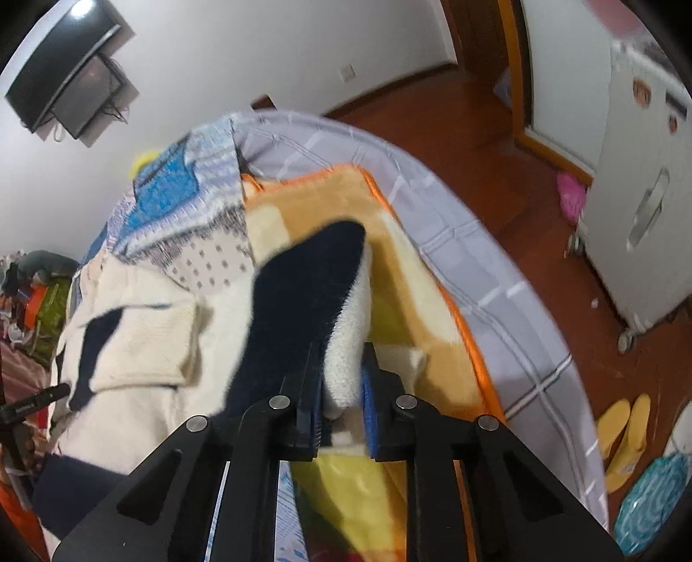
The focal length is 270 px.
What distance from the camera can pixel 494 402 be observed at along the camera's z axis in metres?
0.13

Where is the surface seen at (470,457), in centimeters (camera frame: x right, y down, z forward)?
(3.9, 5.1, 6.0)

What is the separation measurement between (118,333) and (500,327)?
35.7cm

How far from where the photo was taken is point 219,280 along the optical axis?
263 millimetres

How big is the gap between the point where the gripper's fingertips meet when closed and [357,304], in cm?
3.0

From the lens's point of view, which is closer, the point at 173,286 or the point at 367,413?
the point at 367,413

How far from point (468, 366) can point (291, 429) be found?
4.64 inches

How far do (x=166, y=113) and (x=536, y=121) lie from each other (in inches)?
67.30

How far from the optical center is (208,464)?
2.17 inches

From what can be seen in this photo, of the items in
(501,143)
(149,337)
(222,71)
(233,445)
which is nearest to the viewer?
(233,445)

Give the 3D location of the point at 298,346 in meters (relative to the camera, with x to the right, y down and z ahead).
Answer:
(-0.021, 0.031, 0.140)

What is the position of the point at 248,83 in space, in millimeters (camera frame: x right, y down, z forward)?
(-480, -1102, 1071)

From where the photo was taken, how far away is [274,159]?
385mm

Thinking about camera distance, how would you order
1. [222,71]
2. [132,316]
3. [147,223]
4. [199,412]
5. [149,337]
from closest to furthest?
[199,412]
[149,337]
[132,316]
[147,223]
[222,71]

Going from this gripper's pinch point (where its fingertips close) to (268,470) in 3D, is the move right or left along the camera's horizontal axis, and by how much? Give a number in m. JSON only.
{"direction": "left", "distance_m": 0.018}

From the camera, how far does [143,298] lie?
25.0cm

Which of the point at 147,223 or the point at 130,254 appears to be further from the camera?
the point at 147,223

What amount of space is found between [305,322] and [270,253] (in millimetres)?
137

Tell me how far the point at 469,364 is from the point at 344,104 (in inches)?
67.41

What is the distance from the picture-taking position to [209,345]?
20.6 centimetres

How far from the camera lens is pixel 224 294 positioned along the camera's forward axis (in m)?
0.25

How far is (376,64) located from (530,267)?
60.11 inches

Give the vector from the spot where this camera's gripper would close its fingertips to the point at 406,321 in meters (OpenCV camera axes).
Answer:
(0.044, -0.014, 0.043)

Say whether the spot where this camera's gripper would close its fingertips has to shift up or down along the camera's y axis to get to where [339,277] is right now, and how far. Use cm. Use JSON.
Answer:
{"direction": "up", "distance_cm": 4.2}

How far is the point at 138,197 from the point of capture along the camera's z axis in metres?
0.54

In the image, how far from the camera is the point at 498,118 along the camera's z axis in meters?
0.93
